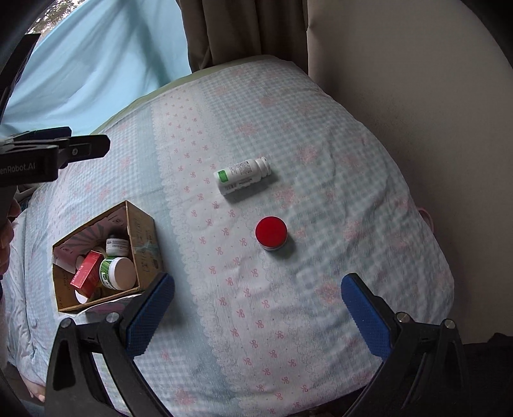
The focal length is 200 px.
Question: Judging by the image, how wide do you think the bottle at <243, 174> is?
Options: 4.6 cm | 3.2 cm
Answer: 4.6 cm

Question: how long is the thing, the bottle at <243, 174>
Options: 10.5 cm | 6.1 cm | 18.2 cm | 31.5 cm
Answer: 10.5 cm

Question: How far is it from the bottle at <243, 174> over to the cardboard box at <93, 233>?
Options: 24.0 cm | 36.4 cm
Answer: 36.4 cm

